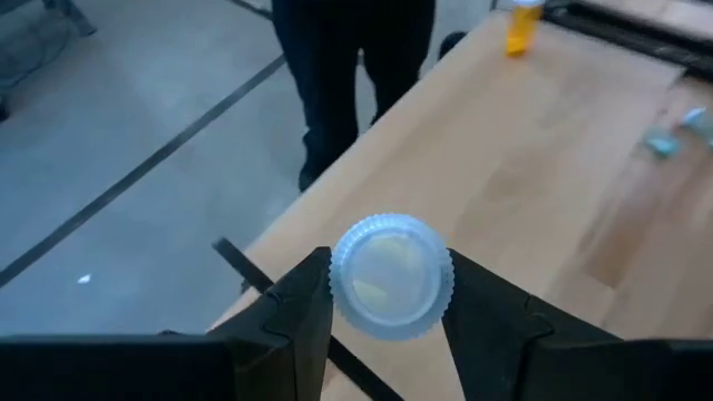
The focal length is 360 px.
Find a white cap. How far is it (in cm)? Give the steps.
Pixel: (392, 263)
Edge pixels: (391, 214), (391, 339)
Size in pixels = 339 - 214 = 125 px
Real size ≈ 3.2 cm
Distance = focal length · real size / size in pixels = 360 · 3.2 / 125 = 9.2 cm
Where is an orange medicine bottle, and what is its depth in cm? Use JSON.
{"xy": [518, 48], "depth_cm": 36.3}
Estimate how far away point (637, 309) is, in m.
0.370
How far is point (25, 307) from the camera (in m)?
1.336
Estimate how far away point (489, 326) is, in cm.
7.3
